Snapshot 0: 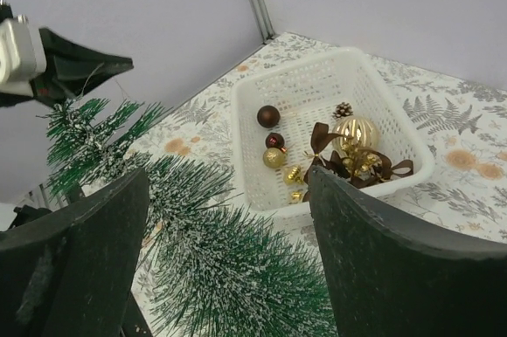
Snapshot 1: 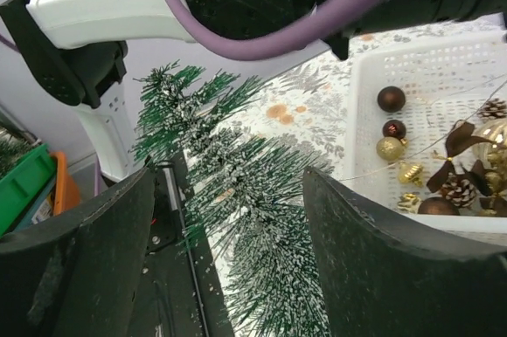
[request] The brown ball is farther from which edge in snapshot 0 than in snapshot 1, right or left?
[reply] right
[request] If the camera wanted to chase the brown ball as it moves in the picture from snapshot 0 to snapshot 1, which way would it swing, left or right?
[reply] right
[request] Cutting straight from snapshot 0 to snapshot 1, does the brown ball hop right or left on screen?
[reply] right
